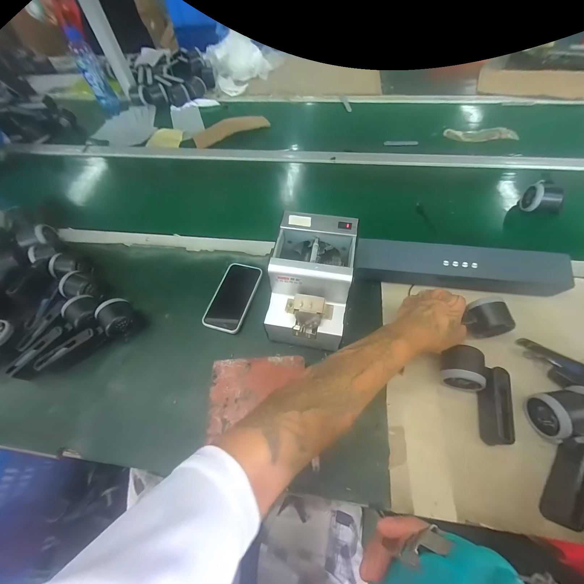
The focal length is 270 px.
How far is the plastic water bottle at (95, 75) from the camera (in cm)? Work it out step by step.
Edges: (66, 25), (116, 113)
True size: about 34.7 cm
Size in pixels = sqrt((116 - 66)^2 + (113 - 25)^2) = 101 px
Depth = focal length * true size / size in pixels = 270 * 34.7 / 101 = 92.8 cm
